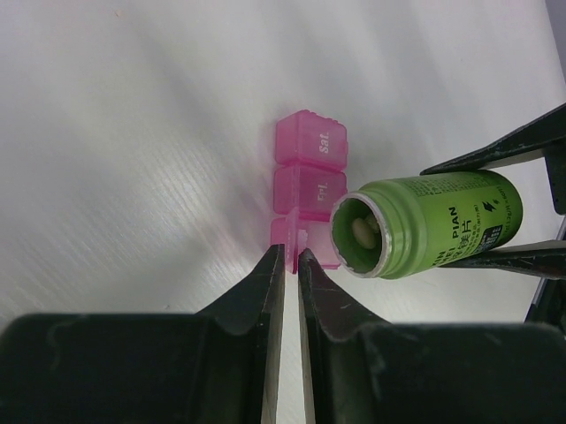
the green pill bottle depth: 5.9 in
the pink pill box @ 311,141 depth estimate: 7.3 in
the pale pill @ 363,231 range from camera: 6.7 in
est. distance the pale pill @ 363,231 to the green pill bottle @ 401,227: 1.0 in
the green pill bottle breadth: 1.8 in
